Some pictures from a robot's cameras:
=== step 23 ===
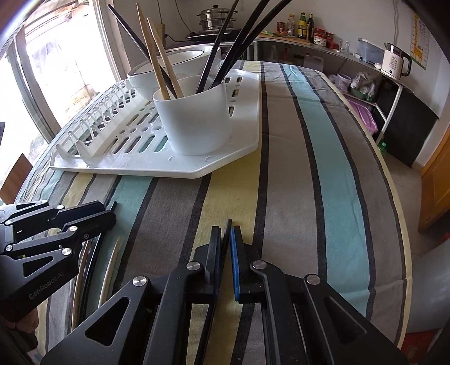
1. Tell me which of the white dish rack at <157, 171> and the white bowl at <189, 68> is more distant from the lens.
white bowl
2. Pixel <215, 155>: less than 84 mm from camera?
nope
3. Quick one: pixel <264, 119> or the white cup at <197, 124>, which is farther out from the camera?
pixel <264, 119>
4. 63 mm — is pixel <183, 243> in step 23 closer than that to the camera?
nope
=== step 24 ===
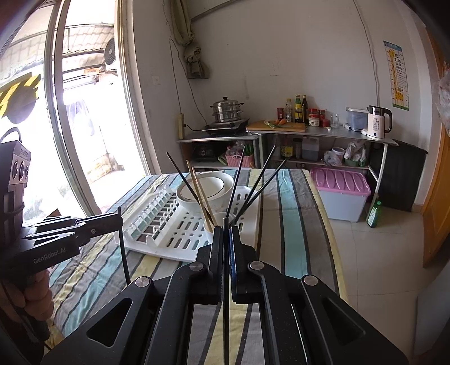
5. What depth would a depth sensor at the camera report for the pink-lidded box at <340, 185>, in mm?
1130
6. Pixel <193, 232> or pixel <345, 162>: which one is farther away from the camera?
pixel <345, 162>
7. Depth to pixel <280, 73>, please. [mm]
1264
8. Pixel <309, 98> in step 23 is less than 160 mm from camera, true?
nope
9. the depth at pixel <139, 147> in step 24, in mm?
1300
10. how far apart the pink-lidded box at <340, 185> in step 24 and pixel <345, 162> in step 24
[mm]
297
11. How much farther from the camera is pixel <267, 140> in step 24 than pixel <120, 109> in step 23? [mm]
1154
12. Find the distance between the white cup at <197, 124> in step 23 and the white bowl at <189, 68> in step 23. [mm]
111
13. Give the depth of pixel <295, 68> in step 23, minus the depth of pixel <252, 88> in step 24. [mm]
-1095
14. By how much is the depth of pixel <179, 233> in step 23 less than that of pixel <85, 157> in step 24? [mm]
2252
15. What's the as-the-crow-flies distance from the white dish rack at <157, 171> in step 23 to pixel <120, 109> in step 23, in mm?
245
